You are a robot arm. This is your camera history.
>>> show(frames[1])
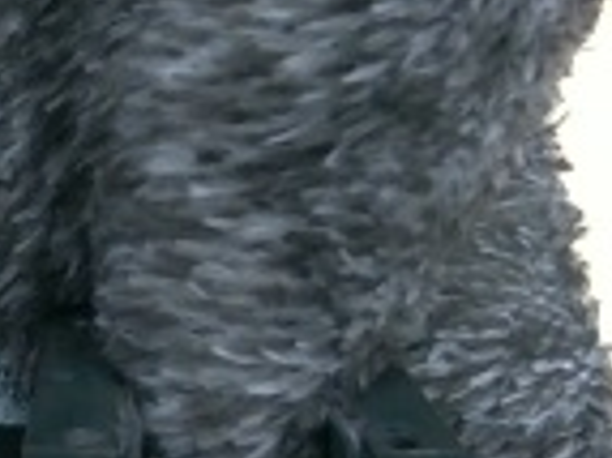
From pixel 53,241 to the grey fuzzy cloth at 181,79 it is 2.1cm.
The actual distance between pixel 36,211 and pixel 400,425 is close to 3.8cm.
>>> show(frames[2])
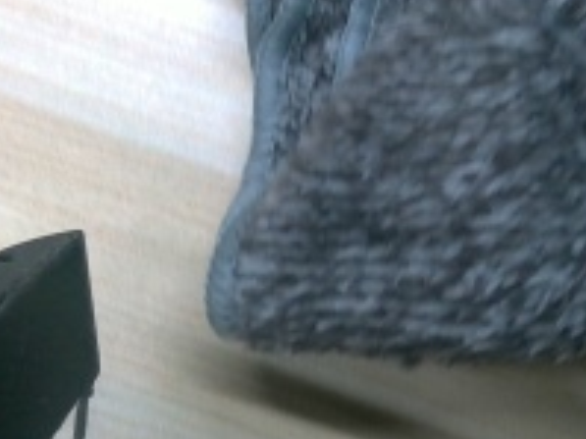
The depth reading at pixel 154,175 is 12.9cm.
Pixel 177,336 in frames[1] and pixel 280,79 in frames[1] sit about 2.4cm from each other.
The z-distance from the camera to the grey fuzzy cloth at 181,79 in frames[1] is 7.9cm.
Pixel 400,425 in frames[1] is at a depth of 8.0cm.
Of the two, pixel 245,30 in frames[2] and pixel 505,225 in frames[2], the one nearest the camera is pixel 505,225 in frames[2].
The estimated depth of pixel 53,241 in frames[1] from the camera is 8.7cm.
